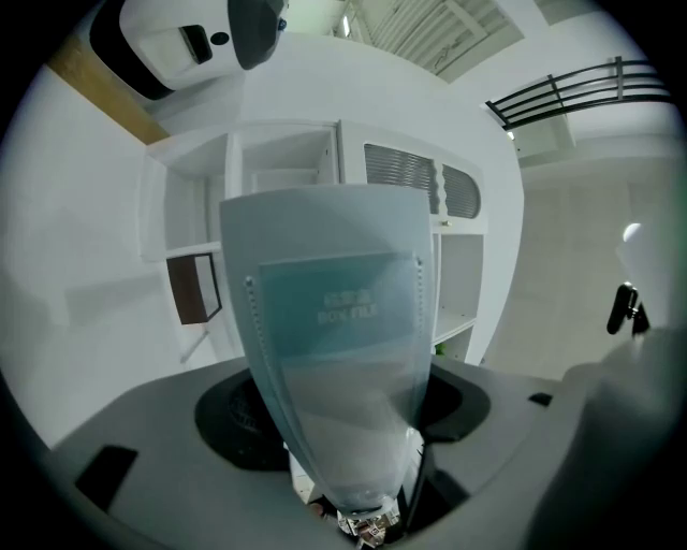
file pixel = (x=335, y=322)
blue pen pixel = No blue pen visible.
